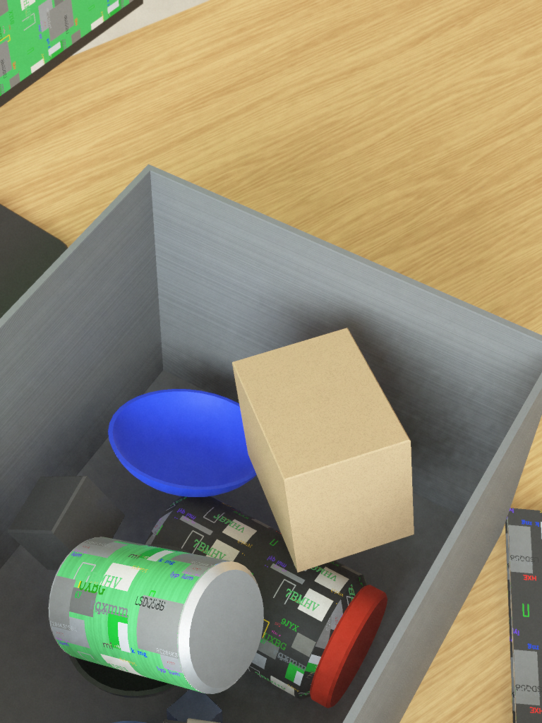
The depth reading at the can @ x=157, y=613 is 0.676 m.
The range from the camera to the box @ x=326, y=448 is 0.709 m.
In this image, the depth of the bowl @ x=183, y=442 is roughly 0.871 m.
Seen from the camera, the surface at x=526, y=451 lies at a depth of 0.807 m.
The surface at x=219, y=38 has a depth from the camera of 1.269 m.
